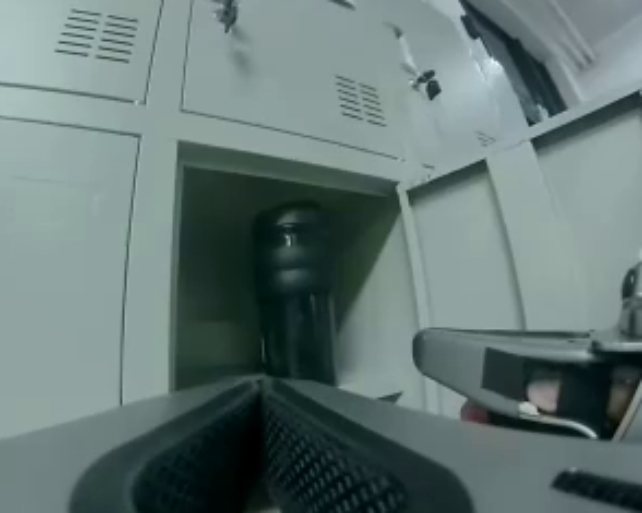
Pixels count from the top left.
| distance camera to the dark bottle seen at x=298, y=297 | 32.6 cm. |
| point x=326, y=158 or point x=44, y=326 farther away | Point x=326, y=158. |
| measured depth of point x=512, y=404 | 11.7 cm. |
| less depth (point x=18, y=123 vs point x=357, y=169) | Point x=18, y=123. |
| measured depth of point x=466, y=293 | 32.5 cm. |
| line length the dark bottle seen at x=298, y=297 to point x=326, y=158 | 14.1 cm. |
